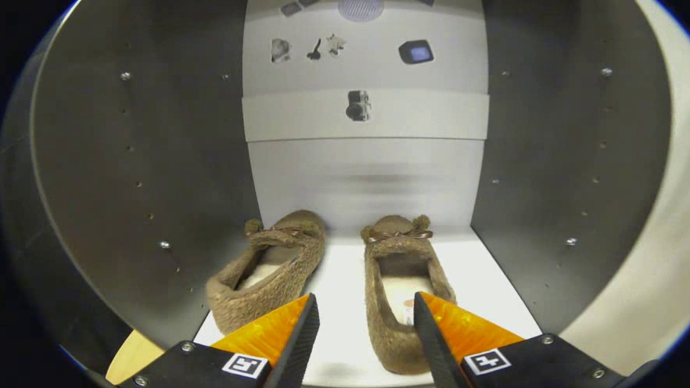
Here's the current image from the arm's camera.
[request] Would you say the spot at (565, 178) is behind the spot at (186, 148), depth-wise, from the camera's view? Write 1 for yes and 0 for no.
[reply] 0
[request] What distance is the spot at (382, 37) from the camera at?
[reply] Close to 27.0 cm.
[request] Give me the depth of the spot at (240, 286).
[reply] Estimated at 20.9 cm.
